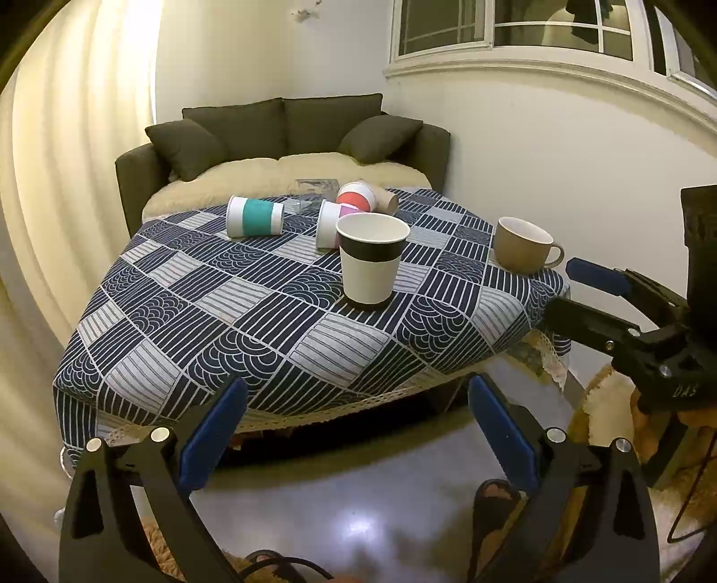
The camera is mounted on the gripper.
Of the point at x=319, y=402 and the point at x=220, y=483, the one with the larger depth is the point at x=220, y=483.
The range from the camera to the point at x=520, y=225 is 41 cm.
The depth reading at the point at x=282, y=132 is 121 cm.
